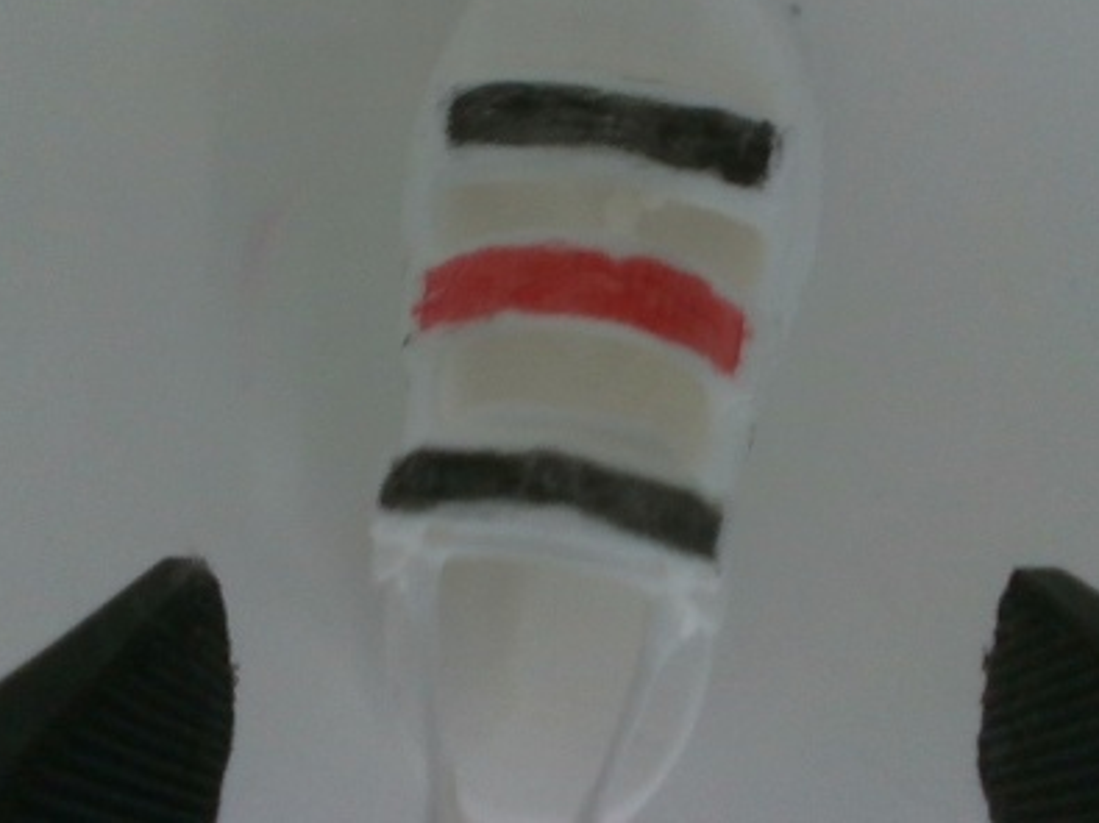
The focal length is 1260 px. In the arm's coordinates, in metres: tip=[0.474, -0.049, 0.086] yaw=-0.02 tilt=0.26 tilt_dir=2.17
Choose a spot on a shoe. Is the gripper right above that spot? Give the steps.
Shoe: at (591, 323)
Going straight down, the gripper lands at: (625, 573)
Gap right in the picture ≈ -0.006 m
Gap up in the picture ≈ 0.027 m
Picture right, in the arm's axes = (cos(yaw), sin(yaw)) = (cos(-0.02), sin(-0.02)) = (1.000, -0.020)
Picture up, in the arm's axes = (-sin(yaw), cos(yaw)) = (0.020, 1.000)
Move = gap right · picture right + gap up · picture up = -0.006 · (1.000, -0.020) + 0.027 · (0.020, 1.000) = (-0.005, 0.027) m
New position = tip + move = (0.474, -0.049) + (-0.005, 0.027) = (0.469, -0.022) m
Length of the move = √((-0.005)² + 0.027²) = 0.027 m
Lined up (within 0.02 m)? 0.027 ≥ 0.02, so no
